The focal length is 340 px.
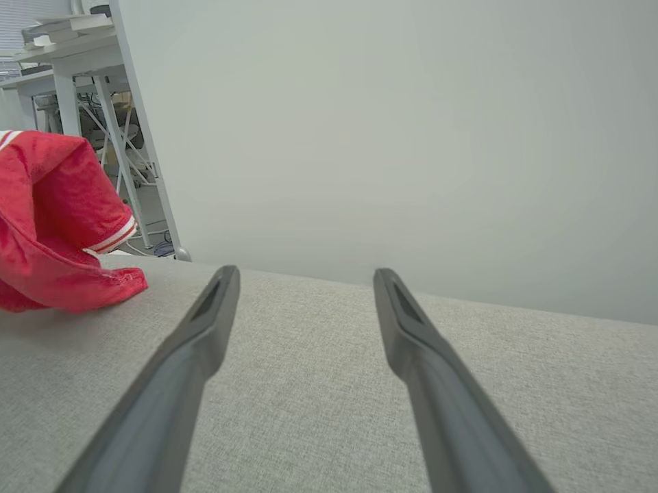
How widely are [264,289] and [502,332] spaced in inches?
9.68

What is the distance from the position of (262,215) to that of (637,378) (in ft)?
1.91

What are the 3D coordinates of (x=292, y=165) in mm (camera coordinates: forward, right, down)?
(610, -67, -148)

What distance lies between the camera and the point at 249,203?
0.68 m

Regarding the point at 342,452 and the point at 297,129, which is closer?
the point at 342,452

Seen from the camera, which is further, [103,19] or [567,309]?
[103,19]

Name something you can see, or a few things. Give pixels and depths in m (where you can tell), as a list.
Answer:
- pale wall (439, 136): 0.510 m
- garment (35, 233)

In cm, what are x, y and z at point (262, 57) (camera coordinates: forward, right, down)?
(54.2, -11.0, -31.3)

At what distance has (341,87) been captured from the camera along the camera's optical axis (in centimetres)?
52.4

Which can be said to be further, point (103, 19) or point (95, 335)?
point (103, 19)

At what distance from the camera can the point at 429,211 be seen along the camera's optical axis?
1.847 ft

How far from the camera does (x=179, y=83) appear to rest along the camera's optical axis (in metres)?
0.62

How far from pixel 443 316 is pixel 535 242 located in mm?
282

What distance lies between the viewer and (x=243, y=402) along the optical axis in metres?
0.24

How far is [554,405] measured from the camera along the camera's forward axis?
237mm

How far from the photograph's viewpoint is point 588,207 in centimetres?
48.9

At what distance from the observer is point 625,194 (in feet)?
1.53

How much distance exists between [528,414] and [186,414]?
0.786 feet
